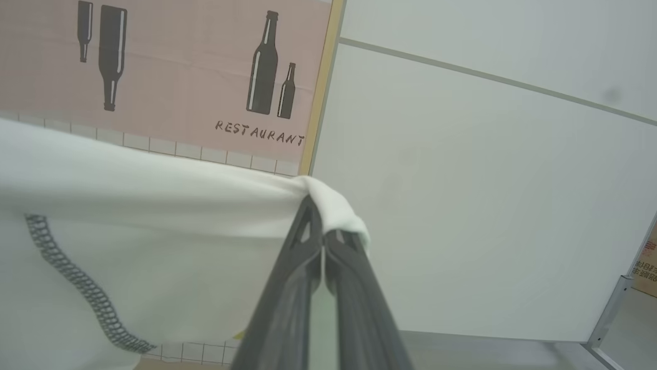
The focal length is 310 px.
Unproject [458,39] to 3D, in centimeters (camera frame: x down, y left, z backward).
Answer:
(-35.0, -31.1, -73.9)

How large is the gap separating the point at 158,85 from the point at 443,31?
0.642m

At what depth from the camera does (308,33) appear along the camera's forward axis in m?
0.559

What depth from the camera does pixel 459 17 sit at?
72.4 centimetres

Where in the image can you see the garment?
(37, 200)

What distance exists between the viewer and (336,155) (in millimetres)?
780

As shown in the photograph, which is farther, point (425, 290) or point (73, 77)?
point (425, 290)

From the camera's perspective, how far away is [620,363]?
3.940 ft

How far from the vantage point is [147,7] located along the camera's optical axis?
0.506 m

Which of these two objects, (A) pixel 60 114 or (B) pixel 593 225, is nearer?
(A) pixel 60 114

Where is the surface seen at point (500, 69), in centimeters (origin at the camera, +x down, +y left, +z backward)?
(-29.1, -43.2, -77.9)

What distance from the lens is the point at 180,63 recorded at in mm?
542

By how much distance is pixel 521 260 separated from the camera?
96.9cm

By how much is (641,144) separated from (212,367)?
1.337m

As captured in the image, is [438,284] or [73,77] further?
[438,284]

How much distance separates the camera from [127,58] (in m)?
0.526

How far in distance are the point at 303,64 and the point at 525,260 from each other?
0.889 m

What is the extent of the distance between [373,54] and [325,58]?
0.192 metres
